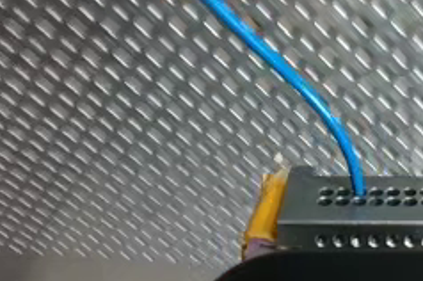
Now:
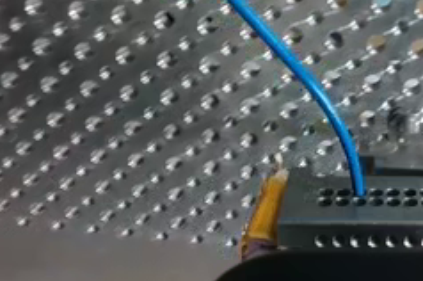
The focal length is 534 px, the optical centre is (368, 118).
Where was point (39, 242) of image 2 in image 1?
[161, 268]
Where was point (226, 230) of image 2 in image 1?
hidden
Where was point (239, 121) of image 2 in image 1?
hidden
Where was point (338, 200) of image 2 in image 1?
on the gripper
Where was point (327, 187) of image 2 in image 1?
on the gripper
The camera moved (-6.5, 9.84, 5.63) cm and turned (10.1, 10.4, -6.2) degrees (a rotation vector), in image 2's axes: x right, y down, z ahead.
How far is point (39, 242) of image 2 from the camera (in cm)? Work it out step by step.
In image 1: (161, 268)
Lens distortion: small
With the camera's turn undone = (161, 268) rotated by (-10.1, -10.4, 6.2) degrees = (-4, 364)
Shift in y = 364 - 242 = 122 px
Pixels from centre = 364 - 118 = 246 px
Depth = (focal length · move down - pixels from centre · move ahead) / shift = (534 · 9.84 - 246 · 5.63) / 122 = (5254.56 - 1384.98) / 122 = 3869.58 / 122 = 31.7 cm
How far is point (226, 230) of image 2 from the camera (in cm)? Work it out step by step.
In image 1: hidden, so can't triangulate
Depth by eye ≈ 31.2 cm
